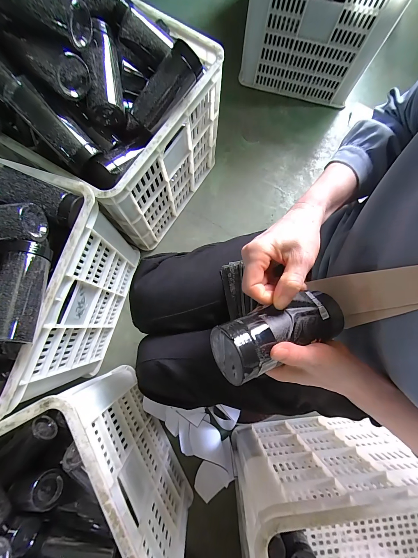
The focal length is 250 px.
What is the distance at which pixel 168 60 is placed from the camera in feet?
1.515

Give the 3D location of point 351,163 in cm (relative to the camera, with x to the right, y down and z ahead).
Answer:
(18.1, -14.6, 31.5)

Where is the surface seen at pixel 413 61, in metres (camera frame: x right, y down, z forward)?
(0.780, -0.831, 0.946)

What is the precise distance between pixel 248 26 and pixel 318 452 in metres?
1.187

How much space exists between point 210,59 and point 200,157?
8.79 inches

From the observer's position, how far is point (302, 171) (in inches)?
33.81

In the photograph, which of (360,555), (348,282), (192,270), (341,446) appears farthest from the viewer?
(360,555)

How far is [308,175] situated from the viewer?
85.2 cm

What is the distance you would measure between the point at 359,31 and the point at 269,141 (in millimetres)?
345

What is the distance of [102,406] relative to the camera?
0.489 metres

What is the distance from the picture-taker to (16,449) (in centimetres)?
52.7

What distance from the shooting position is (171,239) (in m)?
0.801

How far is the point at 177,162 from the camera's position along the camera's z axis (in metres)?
0.617

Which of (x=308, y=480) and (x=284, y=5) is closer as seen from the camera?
(x=308, y=480)

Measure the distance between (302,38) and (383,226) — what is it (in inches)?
31.88

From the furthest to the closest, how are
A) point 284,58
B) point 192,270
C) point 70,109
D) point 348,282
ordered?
point 284,58 > point 70,109 > point 192,270 > point 348,282

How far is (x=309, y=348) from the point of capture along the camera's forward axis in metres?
0.260

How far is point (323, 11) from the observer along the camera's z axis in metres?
0.676

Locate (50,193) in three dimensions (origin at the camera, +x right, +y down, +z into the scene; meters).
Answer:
(-0.273, -0.147, 0.428)

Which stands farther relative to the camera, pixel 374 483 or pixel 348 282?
pixel 374 483

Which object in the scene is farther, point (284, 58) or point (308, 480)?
point (284, 58)

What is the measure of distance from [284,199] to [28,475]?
0.987 m

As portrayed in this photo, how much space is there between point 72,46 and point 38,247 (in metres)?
0.329
